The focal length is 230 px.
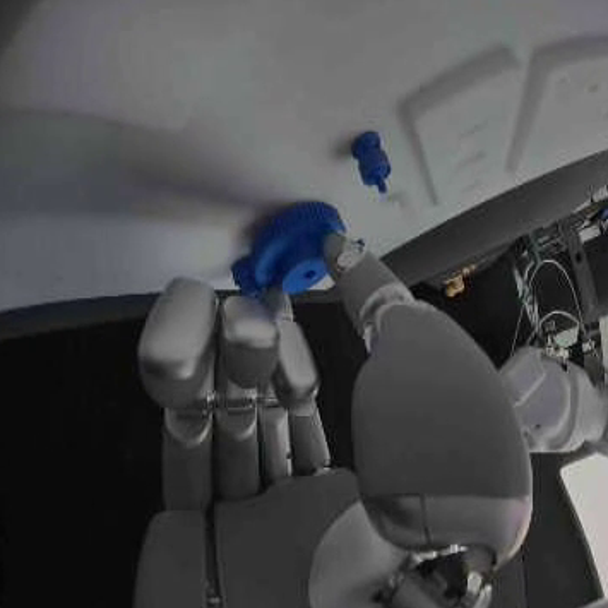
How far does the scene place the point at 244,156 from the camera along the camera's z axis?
0.082 metres

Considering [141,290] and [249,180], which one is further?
[141,290]

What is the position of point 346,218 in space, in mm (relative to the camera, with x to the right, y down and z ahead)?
(28, -47, 153)

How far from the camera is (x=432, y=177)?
0.120 metres

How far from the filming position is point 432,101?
2.76 inches

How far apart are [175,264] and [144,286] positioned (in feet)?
0.099

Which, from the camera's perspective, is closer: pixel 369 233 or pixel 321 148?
pixel 321 148

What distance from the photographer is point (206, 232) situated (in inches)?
4.53

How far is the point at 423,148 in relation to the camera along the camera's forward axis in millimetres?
94

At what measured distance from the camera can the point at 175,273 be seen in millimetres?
139

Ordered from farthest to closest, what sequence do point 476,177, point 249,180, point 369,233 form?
point 369,233, point 476,177, point 249,180

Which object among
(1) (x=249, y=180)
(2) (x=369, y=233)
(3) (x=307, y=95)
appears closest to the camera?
(3) (x=307, y=95)

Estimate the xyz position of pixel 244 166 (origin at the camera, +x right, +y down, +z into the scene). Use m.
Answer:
(-0.024, -0.044, 0.087)

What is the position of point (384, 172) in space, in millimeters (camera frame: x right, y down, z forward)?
(33, -45, 89)

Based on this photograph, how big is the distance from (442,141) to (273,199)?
0.086 meters

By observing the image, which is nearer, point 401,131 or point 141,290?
point 401,131

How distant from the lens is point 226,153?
0.077 m

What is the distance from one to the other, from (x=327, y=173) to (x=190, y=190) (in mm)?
62

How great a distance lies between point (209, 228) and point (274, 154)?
0.048 m

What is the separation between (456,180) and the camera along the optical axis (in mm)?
130

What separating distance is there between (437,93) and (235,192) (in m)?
0.090

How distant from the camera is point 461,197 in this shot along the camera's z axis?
159 mm
